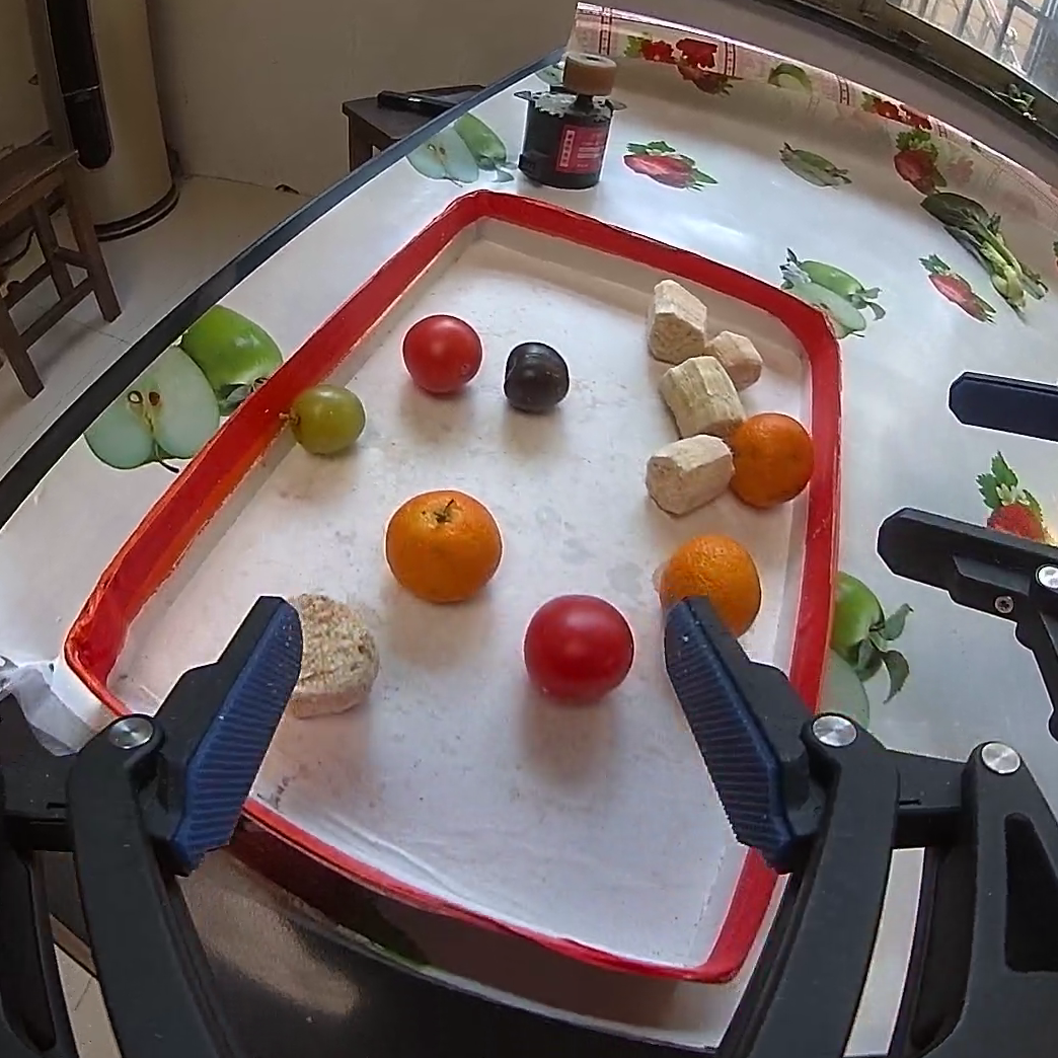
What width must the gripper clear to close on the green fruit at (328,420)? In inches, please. approx. 1.1 in
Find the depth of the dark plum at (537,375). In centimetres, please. approx. 24.3 cm
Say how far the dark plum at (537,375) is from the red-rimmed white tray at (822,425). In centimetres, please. approx. 13.0 cm
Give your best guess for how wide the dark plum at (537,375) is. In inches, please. approx. 1.0 in
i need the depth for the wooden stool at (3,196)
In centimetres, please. approx. 96.4 cm
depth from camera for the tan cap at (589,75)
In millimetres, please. approx. 346 mm
